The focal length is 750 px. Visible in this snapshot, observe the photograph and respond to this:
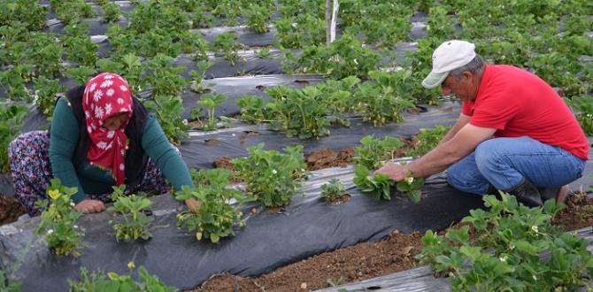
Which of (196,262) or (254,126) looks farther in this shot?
(254,126)

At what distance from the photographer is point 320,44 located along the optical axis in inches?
288

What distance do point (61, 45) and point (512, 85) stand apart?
4.47 metres

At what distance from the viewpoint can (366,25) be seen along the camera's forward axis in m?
8.08

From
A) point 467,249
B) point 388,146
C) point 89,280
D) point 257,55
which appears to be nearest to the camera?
point 467,249

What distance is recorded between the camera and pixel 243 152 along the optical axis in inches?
209

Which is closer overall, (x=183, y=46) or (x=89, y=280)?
(x=89, y=280)

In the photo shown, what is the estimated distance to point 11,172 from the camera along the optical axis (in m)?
4.47

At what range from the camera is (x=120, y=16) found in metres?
9.51

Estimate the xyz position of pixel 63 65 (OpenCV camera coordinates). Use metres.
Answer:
(-2.14, -0.74, 6.89)

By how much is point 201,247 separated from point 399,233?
42.9 inches

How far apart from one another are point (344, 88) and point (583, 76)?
2.29 metres

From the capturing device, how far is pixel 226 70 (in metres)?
7.33

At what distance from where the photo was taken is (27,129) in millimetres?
5652

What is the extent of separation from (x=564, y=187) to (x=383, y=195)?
3.43 ft

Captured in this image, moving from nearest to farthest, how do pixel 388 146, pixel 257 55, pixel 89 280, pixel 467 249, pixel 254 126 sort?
pixel 467 249
pixel 89 280
pixel 388 146
pixel 254 126
pixel 257 55

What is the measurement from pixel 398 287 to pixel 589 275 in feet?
2.72

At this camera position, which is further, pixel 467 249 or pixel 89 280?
pixel 89 280

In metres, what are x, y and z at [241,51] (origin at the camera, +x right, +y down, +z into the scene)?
(-0.58, -0.99, 7.90)

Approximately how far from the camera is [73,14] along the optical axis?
29.7ft

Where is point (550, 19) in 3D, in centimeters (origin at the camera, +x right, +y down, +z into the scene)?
(297, -148, 877)

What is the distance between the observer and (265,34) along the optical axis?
347 inches

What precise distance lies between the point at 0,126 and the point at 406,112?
3.03 metres
